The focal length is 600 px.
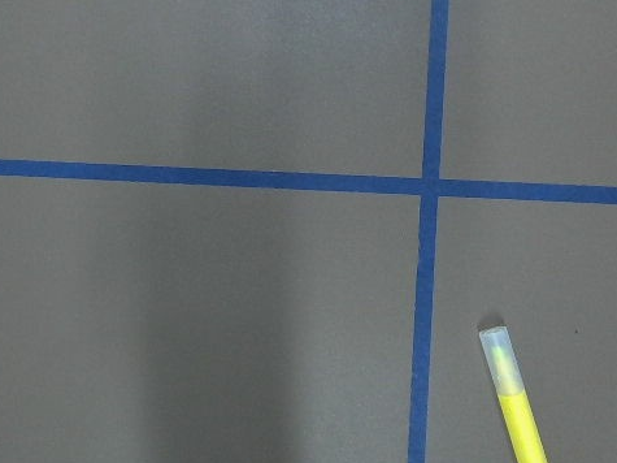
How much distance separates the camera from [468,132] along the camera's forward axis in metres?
0.352

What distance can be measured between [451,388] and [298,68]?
8.19 inches

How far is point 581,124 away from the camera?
0.351 meters

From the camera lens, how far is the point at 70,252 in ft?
1.186

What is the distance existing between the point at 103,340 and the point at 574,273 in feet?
0.921

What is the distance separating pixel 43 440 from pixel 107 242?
12.8cm

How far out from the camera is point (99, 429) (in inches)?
14.35

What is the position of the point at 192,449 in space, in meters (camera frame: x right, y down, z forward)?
(-0.070, 0.131, 0.363)

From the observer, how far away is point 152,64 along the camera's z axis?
35.6cm

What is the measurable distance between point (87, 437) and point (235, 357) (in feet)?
0.344

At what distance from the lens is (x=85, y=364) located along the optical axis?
36.3 centimetres

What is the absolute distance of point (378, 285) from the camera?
0.357 meters

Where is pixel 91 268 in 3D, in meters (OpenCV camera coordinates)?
(-0.133, 0.023, 0.361)

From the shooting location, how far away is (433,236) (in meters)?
0.355

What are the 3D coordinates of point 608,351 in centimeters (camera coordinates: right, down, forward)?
(17.0, 6.8, 35.5)

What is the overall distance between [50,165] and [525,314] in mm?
297

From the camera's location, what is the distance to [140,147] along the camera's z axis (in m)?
0.358

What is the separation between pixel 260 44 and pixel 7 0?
0.532ft
